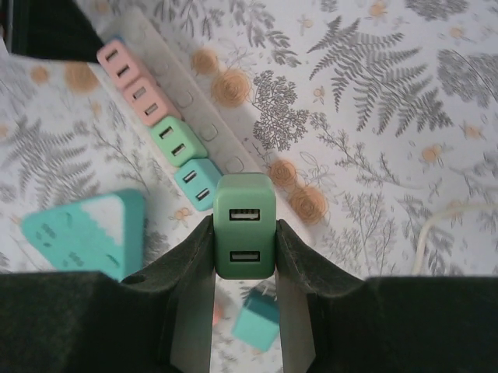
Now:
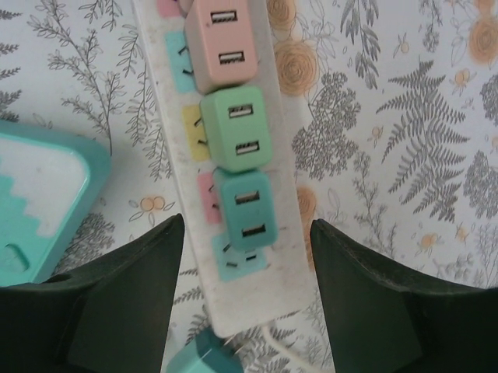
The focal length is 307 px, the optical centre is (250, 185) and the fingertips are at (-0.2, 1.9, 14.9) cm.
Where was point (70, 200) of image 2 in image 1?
[121, 221]
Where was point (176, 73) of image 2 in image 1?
[151, 132]
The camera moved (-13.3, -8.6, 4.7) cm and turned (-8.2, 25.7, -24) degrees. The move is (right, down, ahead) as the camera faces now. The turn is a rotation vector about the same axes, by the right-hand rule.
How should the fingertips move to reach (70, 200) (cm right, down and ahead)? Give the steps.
In image 1: (121, 221)
Lens distortion: small
Without the rotation = (121, 221) rotated by (8.2, -25.7, 24) degrees = (-89, 68)
Disparity in x = -89 - 70 = -159 px
Pixels from centre = -89 - 250 = -339 px
Depth = (focal length * move right - pixels from centre * move ahead) / disparity = (307 * (-13.3) - (-339) * 4.7) / (-159) = (-4083.1 - (-1593.3)) / (-159) = -2489.8 / (-159) = 15.7 cm
Right of the camera = (x - centre x) * depth / focal length = (70 - 250) * 15.7 / 307 = -9.2 cm
Down from the camera = (y - centre y) * depth / focal length = (200 - 185) * 15.7 / 307 = 0.8 cm
Offset = (right, down, depth) - fingertips = (-9.2, 0.8, 15.7) - (-0.2, 1.9, 14.9) = (-9.0, -1.1, 0.8) cm
Would closing now pinch that exact spot? no
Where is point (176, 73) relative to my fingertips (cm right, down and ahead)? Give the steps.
In image 1: (151, 132)
Lens distortion: small
Without the rotation = (151, 132) rotated by (8.2, -25.7, 24) degrees = (9, -21)
Disparity in x = 9 - 176 = -167 px
Pixels from centre = 9 - 250 = -241 px
Depth = (focal length * move right - pixels from centre * move ahead) / disparity = (307 * (-13.3) - (-241) * 4.7) / (-167) = (-4083.1 - (-1132.7)) / (-167) = -2950.4 / (-167) = 17.7 cm
Right of the camera = (x - centre x) * depth / focal length = (176 - 250) * 17.7 / 307 = -4.3 cm
Down from the camera = (y - centre y) * depth / focal length = (73 - 185) * 17.7 / 307 = -6.5 cm
Offset = (right, down, depth) - fingertips = (-4.3, -6.5, 17.7) - (-0.2, 1.9, 14.9) = (-4.1, -8.4, 2.8) cm
Would closing now pinch that exact spot? no
